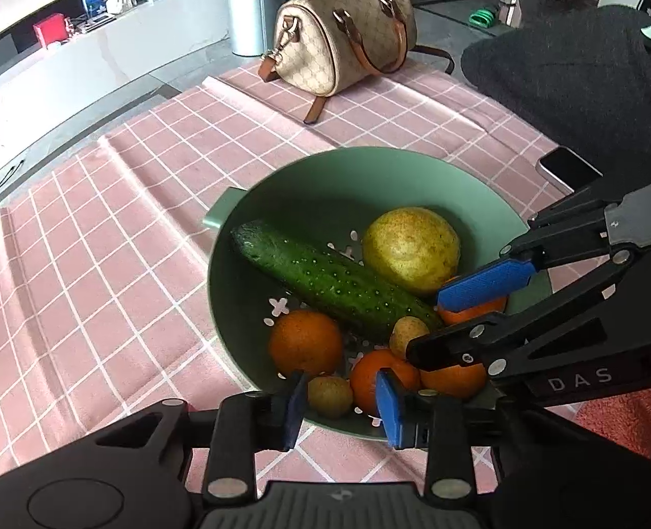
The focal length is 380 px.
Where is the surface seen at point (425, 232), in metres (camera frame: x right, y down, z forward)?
(0.065, -0.021, 0.241)

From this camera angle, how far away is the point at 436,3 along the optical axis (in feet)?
6.840

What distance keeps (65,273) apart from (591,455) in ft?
1.278

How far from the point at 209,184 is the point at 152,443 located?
1.054ft

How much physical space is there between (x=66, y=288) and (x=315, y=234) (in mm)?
234

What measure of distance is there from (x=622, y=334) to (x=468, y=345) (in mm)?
75

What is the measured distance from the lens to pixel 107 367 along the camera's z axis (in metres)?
0.249

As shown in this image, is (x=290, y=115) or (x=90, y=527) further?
(x=290, y=115)

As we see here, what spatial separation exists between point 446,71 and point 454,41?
4.748ft

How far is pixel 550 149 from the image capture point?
40.8 cm

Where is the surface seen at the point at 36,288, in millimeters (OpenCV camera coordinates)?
(-281, 19, 291)

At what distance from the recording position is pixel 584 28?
317mm

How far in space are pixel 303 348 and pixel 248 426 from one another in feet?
0.435

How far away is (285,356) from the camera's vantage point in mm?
219

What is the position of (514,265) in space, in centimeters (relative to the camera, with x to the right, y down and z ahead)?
(9.1, 0.0, 16.8)

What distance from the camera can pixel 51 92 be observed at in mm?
1103

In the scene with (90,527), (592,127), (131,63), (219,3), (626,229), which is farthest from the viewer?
(219,3)

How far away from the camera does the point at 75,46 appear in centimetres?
106.6

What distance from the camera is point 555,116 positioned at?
0.396 meters

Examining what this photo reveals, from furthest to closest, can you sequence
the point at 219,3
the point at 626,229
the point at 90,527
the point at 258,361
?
the point at 219,3
the point at 258,361
the point at 626,229
the point at 90,527

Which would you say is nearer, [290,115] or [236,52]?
[290,115]

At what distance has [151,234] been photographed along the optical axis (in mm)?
324

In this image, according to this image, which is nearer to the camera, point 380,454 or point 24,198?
point 380,454
